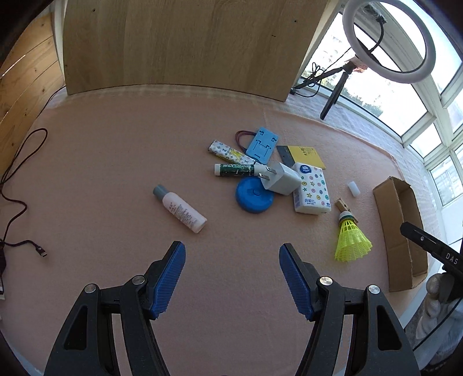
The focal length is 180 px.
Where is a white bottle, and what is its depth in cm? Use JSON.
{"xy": [181, 209], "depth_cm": 20.7}
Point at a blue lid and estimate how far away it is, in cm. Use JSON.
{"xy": [252, 200], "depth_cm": 24.1}
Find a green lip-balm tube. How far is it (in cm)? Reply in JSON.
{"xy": [236, 170], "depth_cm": 25.2}
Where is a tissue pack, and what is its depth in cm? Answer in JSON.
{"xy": [311, 188], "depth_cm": 25.6}
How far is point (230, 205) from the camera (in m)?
0.241
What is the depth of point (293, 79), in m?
0.343
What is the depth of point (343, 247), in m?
0.230
